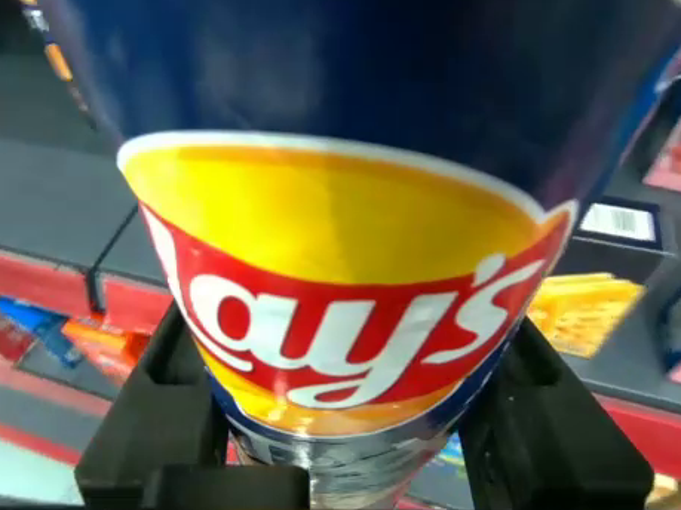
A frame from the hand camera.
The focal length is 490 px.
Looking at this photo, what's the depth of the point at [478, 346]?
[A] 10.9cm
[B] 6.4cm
B
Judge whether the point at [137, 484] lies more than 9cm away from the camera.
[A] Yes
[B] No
B
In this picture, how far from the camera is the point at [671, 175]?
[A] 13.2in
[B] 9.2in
A
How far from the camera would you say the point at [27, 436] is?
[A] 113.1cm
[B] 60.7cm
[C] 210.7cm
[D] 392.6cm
A
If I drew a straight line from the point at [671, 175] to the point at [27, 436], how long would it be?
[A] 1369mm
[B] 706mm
A
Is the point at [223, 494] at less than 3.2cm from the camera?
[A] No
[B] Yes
A
